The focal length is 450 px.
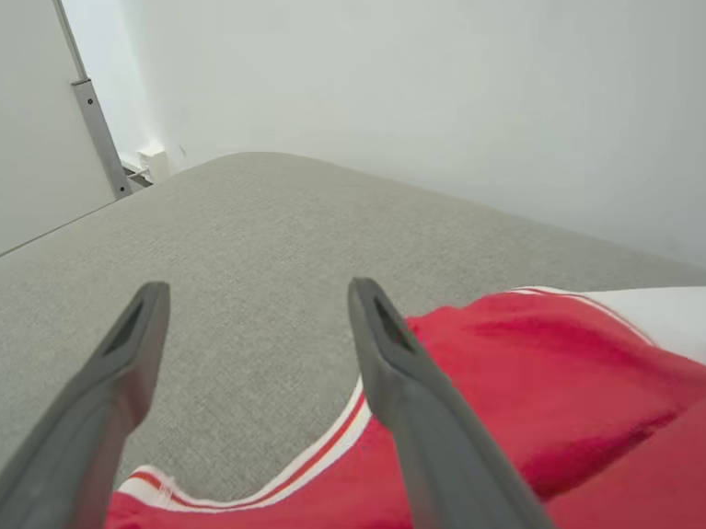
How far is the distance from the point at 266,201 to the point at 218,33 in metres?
0.469

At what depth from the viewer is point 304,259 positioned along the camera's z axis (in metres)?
0.322

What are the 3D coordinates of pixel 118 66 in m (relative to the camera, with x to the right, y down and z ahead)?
(-0.534, -0.456, 0.946)

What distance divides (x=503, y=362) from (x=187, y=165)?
2.993 ft

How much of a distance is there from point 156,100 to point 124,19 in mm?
177

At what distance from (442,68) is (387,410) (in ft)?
1.628

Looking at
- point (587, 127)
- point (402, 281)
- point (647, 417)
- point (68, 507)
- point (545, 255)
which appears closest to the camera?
point (68, 507)

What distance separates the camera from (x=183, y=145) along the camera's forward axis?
94.7 centimetres

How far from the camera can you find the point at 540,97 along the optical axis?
465 mm

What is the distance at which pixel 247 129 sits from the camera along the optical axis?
2.553 ft

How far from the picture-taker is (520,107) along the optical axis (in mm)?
480

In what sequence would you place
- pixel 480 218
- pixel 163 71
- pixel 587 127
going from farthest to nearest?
pixel 163 71
pixel 587 127
pixel 480 218

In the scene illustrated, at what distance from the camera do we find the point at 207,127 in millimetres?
852

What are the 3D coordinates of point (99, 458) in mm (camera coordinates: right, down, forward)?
(-39, 30, 66)

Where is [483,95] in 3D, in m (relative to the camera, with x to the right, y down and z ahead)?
(0.135, -0.178, 0.496)

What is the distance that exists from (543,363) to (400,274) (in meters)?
0.111

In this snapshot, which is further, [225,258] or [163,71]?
[163,71]

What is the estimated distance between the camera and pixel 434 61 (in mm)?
510

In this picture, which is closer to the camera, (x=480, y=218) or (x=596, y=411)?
(x=596, y=411)

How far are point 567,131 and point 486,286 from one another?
250mm

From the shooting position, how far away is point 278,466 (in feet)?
0.654

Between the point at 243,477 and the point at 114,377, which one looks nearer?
the point at 114,377

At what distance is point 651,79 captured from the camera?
405 millimetres
